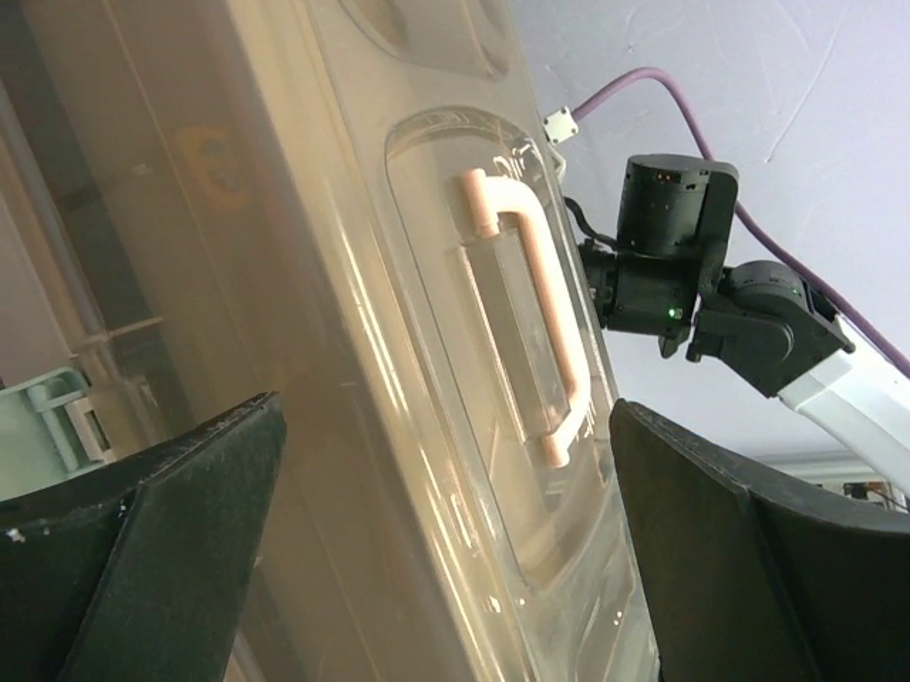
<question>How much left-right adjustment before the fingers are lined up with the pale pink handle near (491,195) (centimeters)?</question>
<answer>1.6 right</answer>
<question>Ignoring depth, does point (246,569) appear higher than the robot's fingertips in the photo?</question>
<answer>no</answer>
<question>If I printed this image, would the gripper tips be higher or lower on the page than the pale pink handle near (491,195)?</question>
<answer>lower</answer>
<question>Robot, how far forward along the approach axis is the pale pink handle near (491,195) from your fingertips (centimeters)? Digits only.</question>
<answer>10.0</answer>
